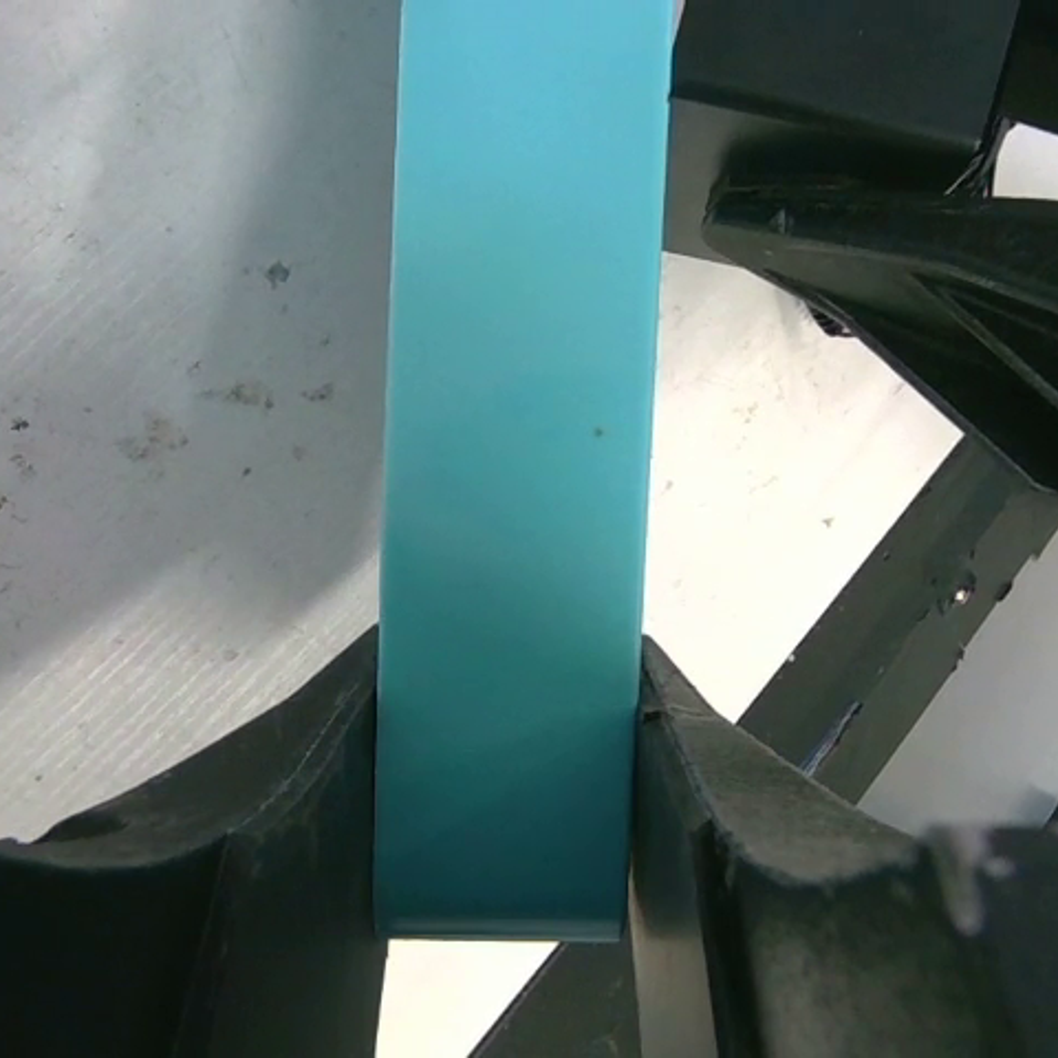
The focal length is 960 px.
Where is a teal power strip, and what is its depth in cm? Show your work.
Location: (530, 78)
Opposite edges: (386, 462), (646, 472)
Size in the image = sqrt((646 - 386)**2 + (472 - 462)**2) = 260 px
Actual size ~ 3.0 cm
Distance from the camera = focal length * actual size / size in the image = 960 * 3.0 / 260 = 11.1 cm
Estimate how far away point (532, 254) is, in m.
0.108
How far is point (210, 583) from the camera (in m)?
0.168
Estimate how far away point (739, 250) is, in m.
0.156
